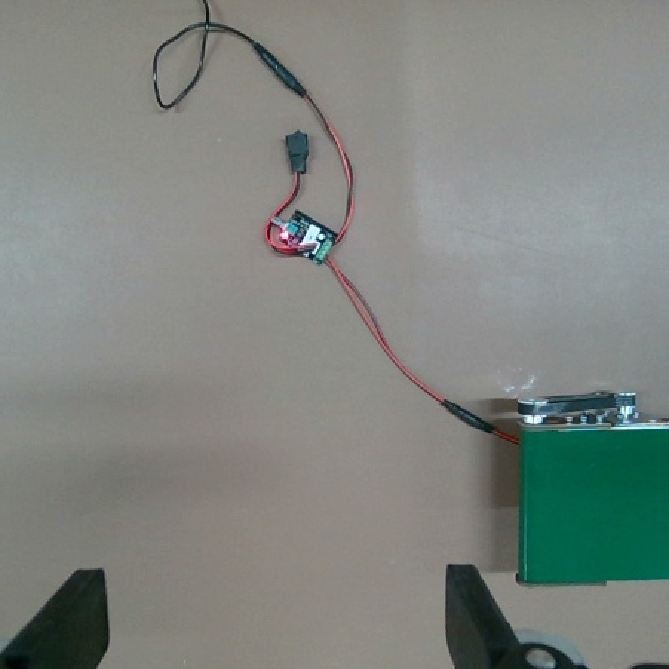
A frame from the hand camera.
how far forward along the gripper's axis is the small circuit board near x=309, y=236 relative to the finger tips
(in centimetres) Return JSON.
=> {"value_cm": 41.8}
